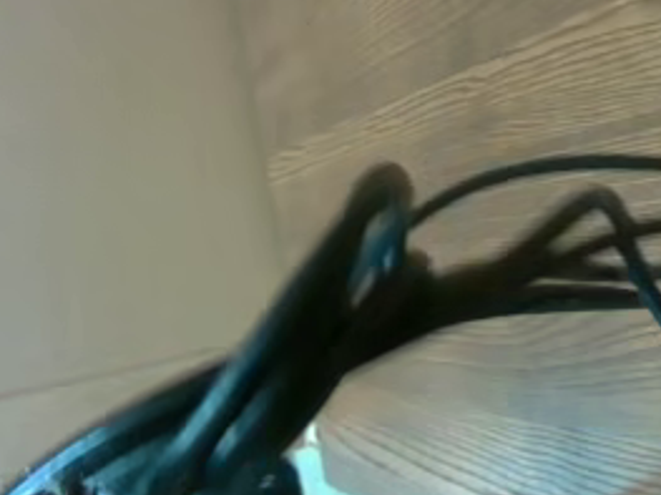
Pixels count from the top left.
- Need depth of the point at <292, 6> from the camera. Reply in plain English.
- Maybe 92.9 centimeters.
- what is distance of the point at <144, 260> to the camera
Reply in plain English.
- 103.6 centimeters.
- please estimate depth for the point at <260, 76>
Reply in plain English.
- Roughly 105.6 centimeters.
- So how far away from us is the point at <584, 28> in this picture? Reply in plain English.
- Maybe 50.3 centimeters.
- How far into the scene is the point at <312, 458>, counting from the camera? Reply in plain English.
- 111.4 centimeters.
- Is the point at <134, 209> farther from the camera than the point at <579, 192>, or is it the other way around? Reply in plain English.
- The point at <134, 209> is further.
